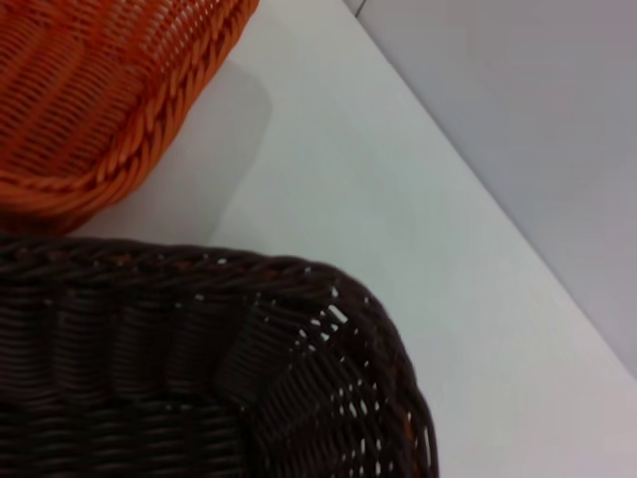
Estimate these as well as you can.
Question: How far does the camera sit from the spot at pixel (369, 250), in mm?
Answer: Approx. 398 mm

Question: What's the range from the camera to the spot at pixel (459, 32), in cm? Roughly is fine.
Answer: Approx. 44 cm

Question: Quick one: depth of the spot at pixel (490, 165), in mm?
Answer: Approx. 474 mm

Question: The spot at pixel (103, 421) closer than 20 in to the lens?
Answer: Yes

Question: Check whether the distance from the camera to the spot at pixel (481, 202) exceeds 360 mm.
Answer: Yes

